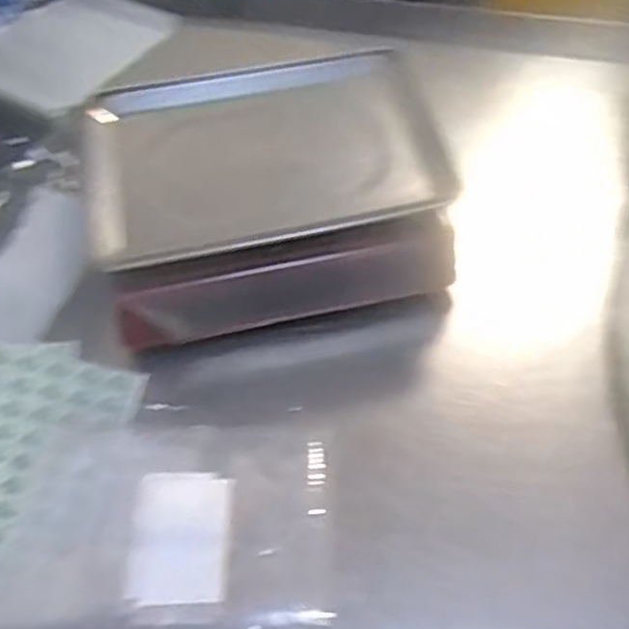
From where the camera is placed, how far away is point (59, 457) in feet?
1.957

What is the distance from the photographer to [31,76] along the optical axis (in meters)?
1.035

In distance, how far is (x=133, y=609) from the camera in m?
0.515

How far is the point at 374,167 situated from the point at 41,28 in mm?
666

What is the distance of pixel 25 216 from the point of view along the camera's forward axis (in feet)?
2.292

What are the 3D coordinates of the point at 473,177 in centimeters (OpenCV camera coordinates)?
(20.3, -17.5, 89.2)

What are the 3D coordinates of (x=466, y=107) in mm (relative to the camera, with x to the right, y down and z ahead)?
(193, -262, 888)

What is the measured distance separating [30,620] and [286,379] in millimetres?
278

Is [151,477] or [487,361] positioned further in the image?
[487,361]

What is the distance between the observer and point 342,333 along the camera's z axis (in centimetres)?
67.3

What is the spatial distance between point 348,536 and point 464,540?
0.309 ft

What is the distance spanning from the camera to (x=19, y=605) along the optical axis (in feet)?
1.735

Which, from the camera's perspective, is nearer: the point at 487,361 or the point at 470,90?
the point at 487,361

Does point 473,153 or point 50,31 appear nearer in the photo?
point 473,153

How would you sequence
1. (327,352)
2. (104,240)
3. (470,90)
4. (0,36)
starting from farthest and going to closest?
(0,36)
(470,90)
(327,352)
(104,240)

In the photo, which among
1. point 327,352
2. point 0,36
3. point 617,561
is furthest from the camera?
point 0,36

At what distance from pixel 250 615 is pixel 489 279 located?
446 mm

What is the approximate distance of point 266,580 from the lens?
52.3 cm

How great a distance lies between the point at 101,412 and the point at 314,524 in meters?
0.215

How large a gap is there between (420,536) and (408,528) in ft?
0.036

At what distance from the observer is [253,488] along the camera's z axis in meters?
0.561

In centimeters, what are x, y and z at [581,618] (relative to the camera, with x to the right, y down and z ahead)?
(20.3, 23.2, 51.7)

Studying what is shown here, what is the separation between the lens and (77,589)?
20.98 inches
